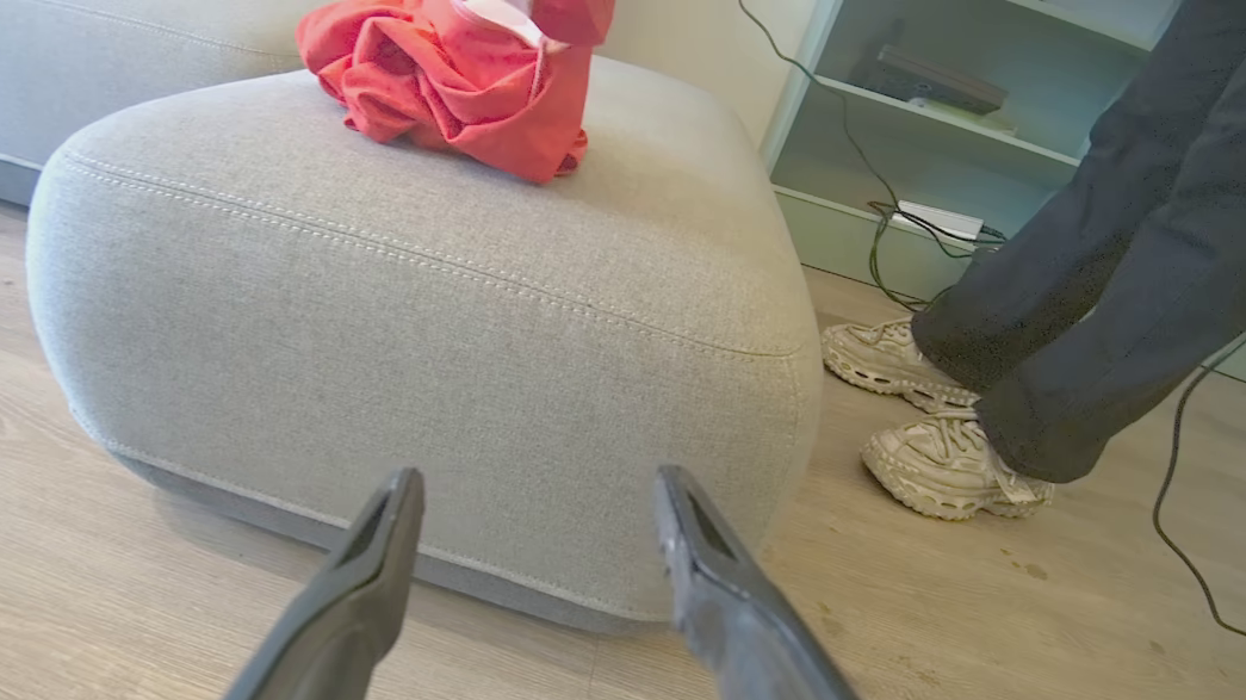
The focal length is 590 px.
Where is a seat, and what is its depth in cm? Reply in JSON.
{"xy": [419, 323], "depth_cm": 34.8}
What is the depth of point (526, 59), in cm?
35.0
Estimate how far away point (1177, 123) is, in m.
0.640
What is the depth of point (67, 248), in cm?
37.1
